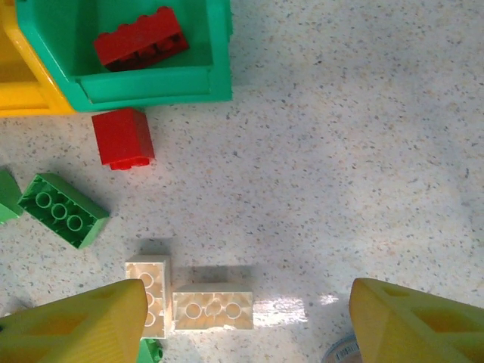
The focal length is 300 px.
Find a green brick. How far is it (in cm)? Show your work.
Position in the image: (49, 200)
Edges: (29, 184), (96, 234)
Size in pixels = sqrt((96 - 29)**2 + (234 - 184)**2) = 84 px
Physical size ~ 6.7 cm
Depth = focal length * physical size / size in pixels = 300 * 6.7 / 84 = 23.9 cm
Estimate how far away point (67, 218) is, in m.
0.241
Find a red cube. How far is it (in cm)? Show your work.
Position in the image: (122, 130)
Edges: (117, 109), (130, 168)
Size in pixels = sqrt((130 - 117)**2 + (168 - 109)**2) = 60 px
Physical size ~ 4.7 cm
Depth = focal length * physical size / size in pixels = 300 * 4.7 / 60 = 23.5 cm
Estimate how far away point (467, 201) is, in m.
0.243
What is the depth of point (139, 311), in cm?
8.8
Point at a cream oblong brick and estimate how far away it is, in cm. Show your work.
Position in the image: (202, 305)
Edges: (173, 307), (252, 305)
Size in pixels = sqrt((252 - 173)**2 + (307 - 305)**2) = 79 px
Physical size ~ 6.4 cm
Depth = focal length * physical size / size in pixels = 300 * 6.4 / 79 = 24.3 cm
